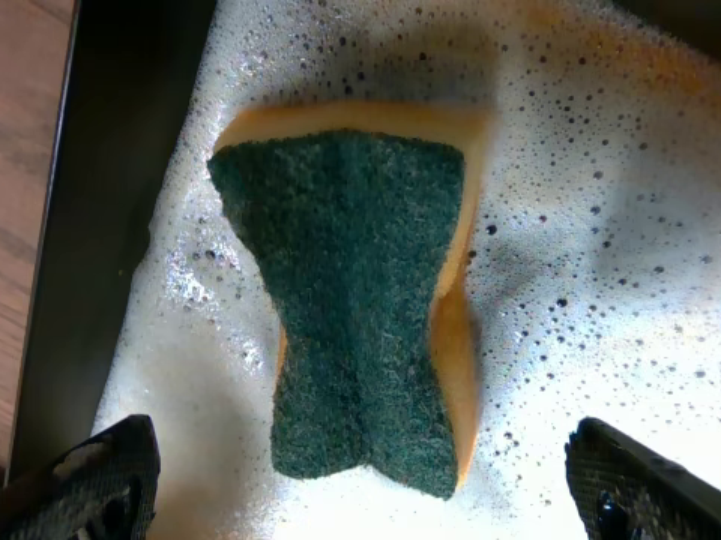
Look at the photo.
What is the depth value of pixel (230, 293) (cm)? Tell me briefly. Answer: Somewhere near 14.1 cm.
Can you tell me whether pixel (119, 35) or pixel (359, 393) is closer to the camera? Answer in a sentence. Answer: The nearer one is pixel (119, 35).
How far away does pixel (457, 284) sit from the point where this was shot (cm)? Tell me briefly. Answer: Close to 12.5 cm.
